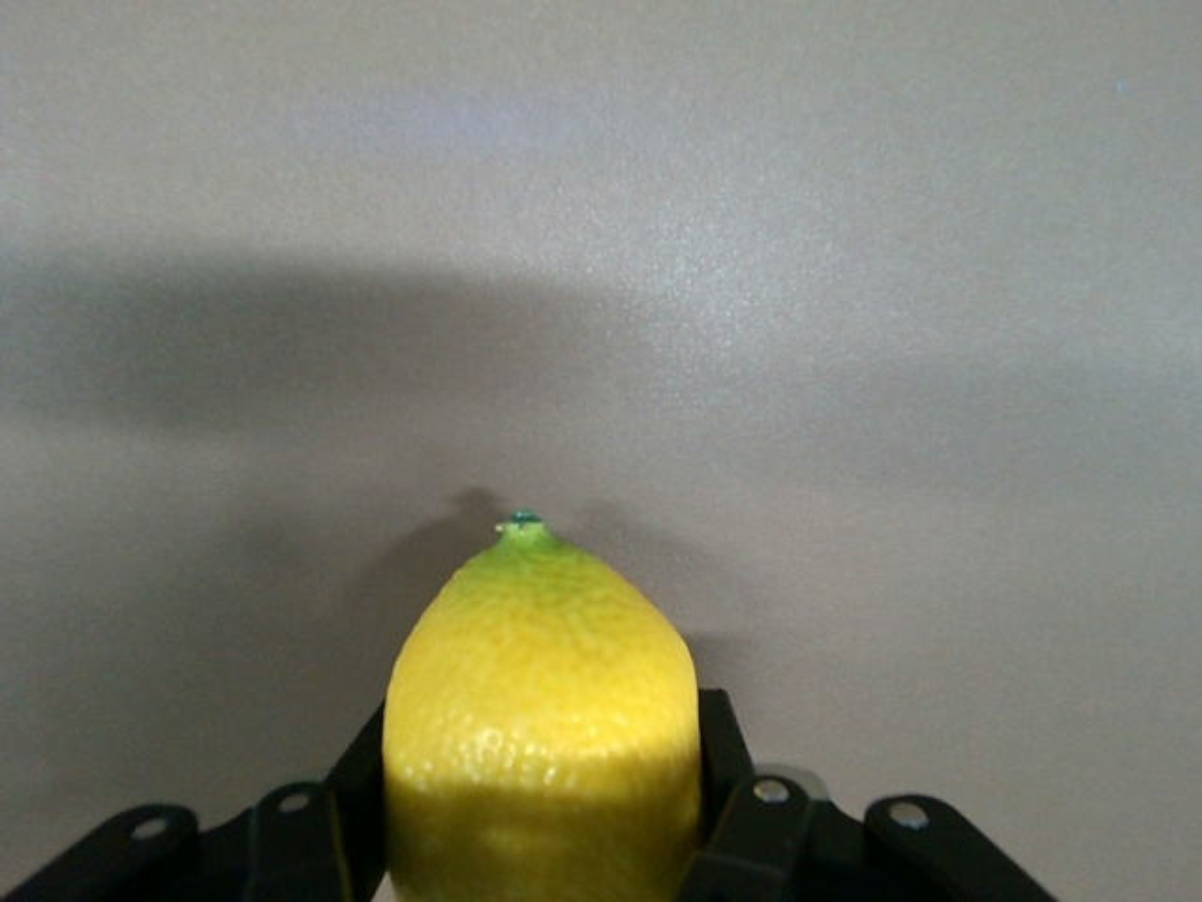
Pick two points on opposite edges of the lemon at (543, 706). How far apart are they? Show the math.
Real size ≈ 5.4 cm
Edges: (385, 706), (695, 706)
Size in pixels = 695 − 385 = 310 px
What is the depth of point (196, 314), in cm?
14.2
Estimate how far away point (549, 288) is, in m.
0.149
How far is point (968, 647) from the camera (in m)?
0.178
